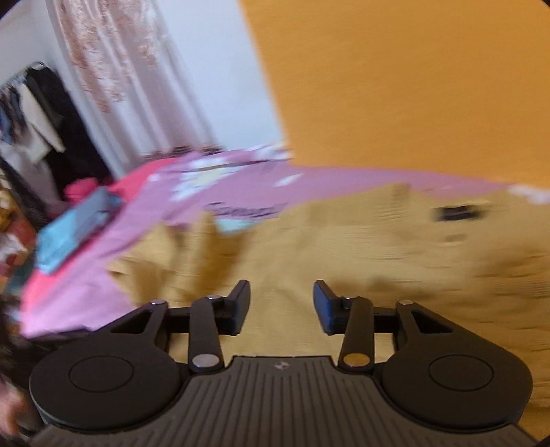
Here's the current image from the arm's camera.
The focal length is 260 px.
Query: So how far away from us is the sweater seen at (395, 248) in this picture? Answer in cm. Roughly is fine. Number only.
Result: 25
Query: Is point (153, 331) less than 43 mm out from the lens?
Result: No.
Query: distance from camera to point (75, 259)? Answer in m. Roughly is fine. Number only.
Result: 0.47
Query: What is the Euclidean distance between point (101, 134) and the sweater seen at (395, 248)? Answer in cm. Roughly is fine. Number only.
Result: 148
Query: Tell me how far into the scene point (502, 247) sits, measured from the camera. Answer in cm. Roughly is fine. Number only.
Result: 19
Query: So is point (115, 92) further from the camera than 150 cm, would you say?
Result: No.
